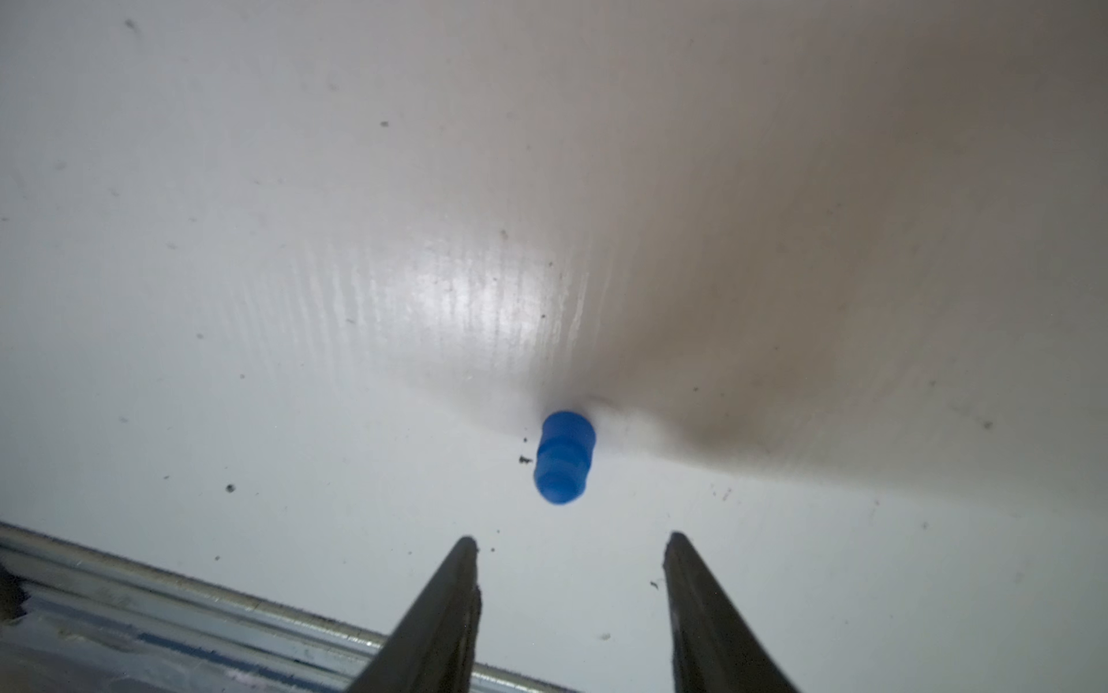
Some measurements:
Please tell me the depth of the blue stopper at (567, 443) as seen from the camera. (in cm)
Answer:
11
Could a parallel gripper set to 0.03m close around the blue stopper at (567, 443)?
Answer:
yes
